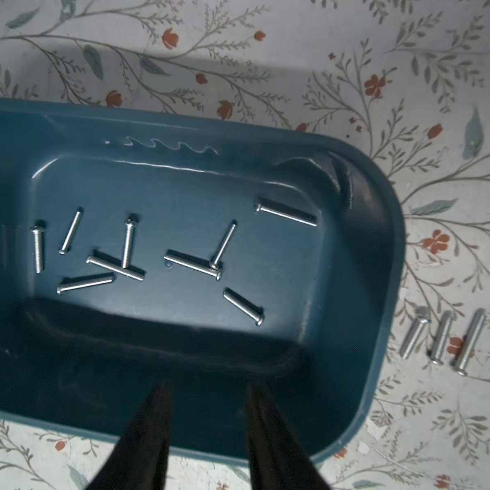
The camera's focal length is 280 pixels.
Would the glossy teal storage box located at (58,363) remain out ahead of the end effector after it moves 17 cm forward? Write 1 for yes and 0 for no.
0
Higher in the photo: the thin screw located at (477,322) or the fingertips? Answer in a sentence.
The thin screw located at (477,322) is higher in the photo.
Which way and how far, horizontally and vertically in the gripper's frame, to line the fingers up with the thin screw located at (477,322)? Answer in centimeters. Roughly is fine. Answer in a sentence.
To center the thin screw located at (477,322) on the tool axis, the gripper moves 19 cm right and 5 cm down.
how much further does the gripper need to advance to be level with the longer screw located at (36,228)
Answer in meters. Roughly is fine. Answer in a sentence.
Ignoring sideways offset, the longer screw located at (36,228) is ahead of the fingertips along the tool axis by 0.12 m.
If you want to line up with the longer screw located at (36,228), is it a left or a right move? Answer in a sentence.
Horizontally, the longer screw located at (36,228) is offset from the gripper to the left.
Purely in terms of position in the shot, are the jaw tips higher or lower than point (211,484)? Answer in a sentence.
In the shot, the jaw tips appear higher than point (211,484).
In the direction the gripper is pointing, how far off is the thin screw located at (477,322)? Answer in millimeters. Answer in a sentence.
The approach depth from the fingertips to the thin screw located at (477,322) is about 87 mm.
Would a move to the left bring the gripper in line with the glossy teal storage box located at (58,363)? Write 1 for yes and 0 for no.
1
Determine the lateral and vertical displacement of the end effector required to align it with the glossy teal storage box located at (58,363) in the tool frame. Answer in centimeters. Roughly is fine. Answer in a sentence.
In gripper coordinates, pointing the fingers straight at the glossy teal storage box located at (58,363) calls for a shift of 11 cm left and 8 cm down.
